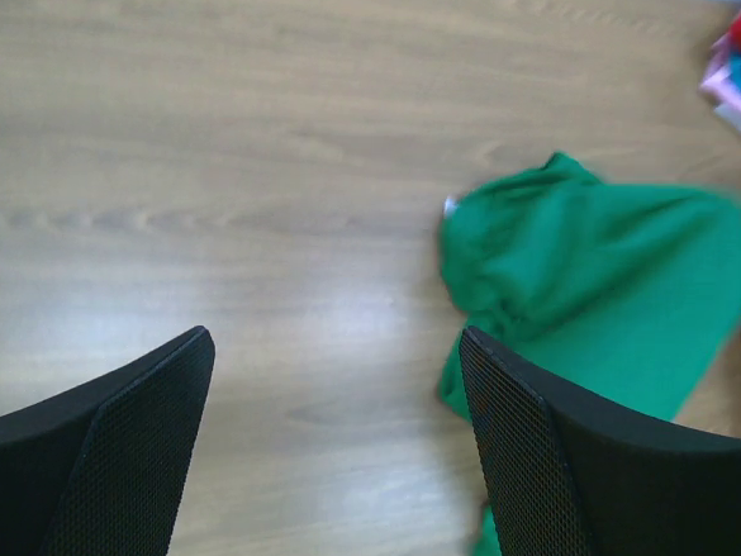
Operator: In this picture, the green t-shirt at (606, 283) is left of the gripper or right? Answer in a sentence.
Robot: For alignment with the green t-shirt at (606, 283), the direction of travel is right.
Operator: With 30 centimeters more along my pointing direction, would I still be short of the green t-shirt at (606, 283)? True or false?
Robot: false
